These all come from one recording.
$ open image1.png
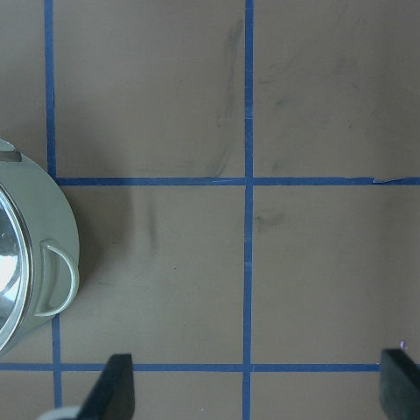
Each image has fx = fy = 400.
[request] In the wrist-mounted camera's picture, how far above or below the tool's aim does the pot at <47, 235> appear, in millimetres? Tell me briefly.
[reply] 10 mm up relative to the gripper axis.
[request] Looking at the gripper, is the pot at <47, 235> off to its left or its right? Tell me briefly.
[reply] Left!
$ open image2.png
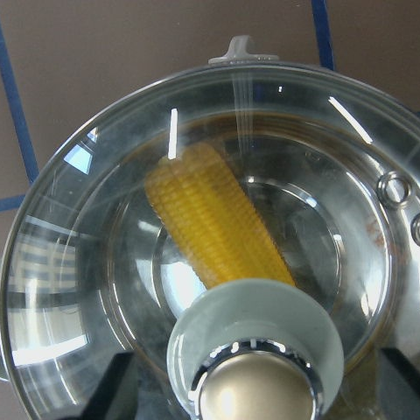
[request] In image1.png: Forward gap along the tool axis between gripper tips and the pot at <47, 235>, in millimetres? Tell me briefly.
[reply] 248 mm in the pointing direction.
